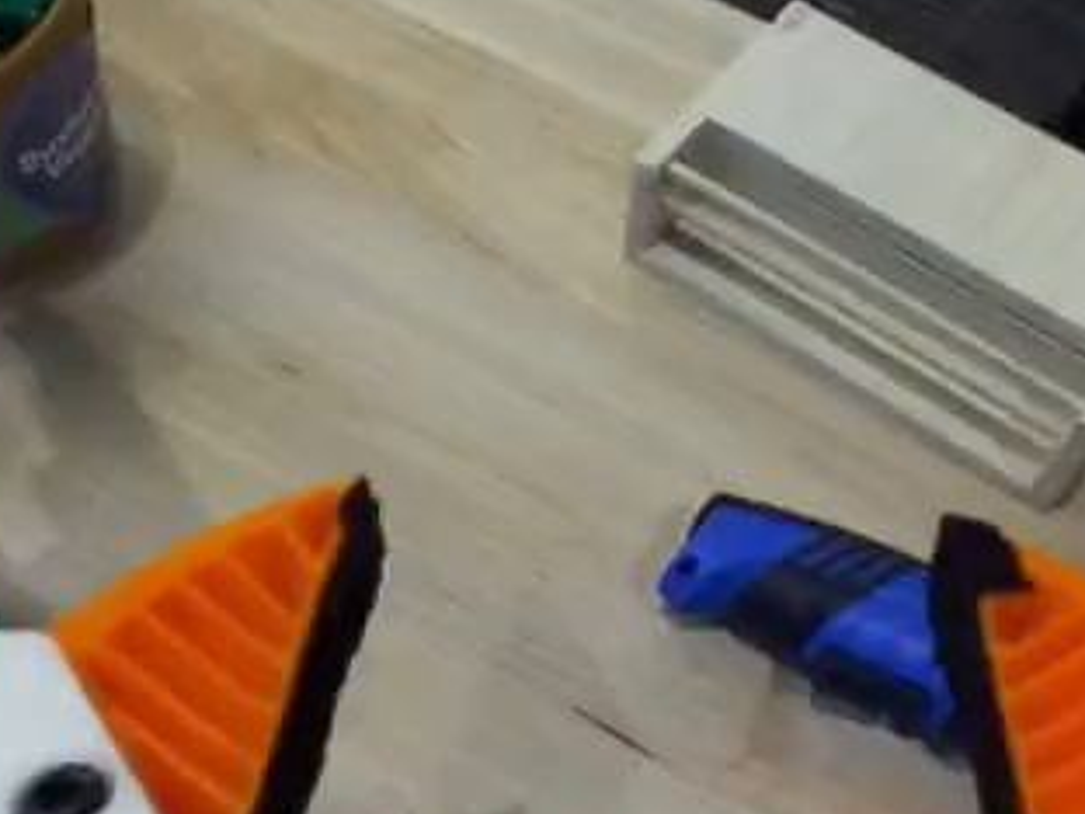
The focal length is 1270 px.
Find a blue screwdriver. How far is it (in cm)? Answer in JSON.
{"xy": [822, 603], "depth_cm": 38.5}
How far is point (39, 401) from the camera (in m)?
0.434
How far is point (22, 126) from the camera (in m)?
0.400
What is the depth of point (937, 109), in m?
0.468
